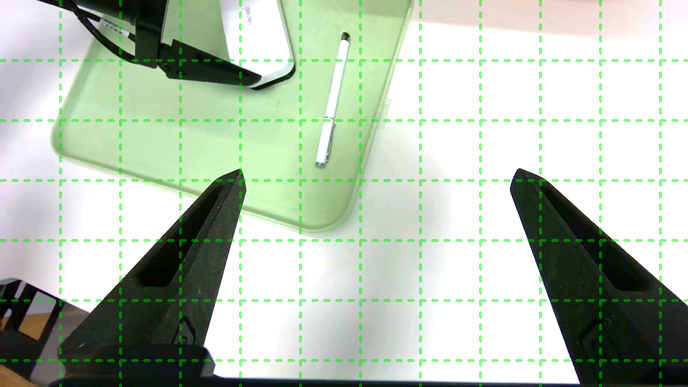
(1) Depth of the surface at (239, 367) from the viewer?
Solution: Around 301 millimetres
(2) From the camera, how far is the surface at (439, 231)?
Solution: Around 285 millimetres
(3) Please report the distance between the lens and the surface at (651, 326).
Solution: Around 61 millimetres
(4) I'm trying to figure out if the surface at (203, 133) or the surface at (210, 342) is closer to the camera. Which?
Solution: The surface at (210, 342)
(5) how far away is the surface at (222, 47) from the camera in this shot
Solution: Around 385 millimetres
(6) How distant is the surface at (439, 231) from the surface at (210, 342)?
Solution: Around 225 millimetres
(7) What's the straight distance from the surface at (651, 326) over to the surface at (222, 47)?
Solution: Around 421 millimetres
